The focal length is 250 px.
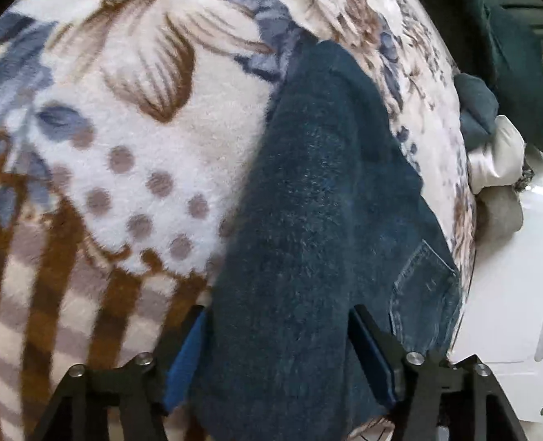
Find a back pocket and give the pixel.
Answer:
[422,286]

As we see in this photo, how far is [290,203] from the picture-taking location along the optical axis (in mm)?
97

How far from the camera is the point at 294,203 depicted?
0.097m

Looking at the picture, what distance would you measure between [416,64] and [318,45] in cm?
24.4

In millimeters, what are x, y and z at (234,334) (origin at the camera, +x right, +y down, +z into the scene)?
(-15, 43, 88)

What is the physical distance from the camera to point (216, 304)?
100 mm

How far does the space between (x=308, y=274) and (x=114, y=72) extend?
4.56 inches

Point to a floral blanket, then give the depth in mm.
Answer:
[120, 136], 81 mm

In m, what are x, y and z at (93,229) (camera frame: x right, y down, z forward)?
(-0.067, 0.002, 0.076)

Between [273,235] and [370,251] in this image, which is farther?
[370,251]

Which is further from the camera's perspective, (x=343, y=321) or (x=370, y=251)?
(x=370, y=251)

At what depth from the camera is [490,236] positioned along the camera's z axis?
49.8 cm

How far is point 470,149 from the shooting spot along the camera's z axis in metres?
0.459

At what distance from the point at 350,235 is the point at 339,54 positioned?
11.5 centimetres

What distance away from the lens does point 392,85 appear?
0.212m

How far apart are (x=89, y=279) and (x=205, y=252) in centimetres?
5.2

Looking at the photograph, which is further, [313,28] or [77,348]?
[313,28]

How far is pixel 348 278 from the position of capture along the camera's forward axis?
99 mm

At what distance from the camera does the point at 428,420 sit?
4.0cm
